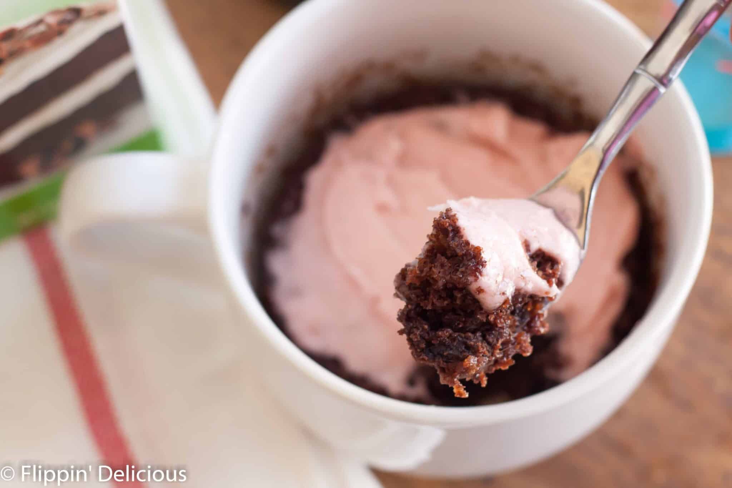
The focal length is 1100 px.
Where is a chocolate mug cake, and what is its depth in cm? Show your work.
Pixel: (391, 221)
Endpoints: (259, 238), (657, 230)
Span in the image = √((657 - 259)² + (238 - 230)²) = 398 px
Real span ≈ 7.8 cm
Distance from the camera = focal length × real span / span in the image = 1100 × 7.8 / 398 = 21.6 cm
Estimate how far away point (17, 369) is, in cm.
22.1
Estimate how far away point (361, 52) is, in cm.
22.0
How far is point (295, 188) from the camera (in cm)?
22.7
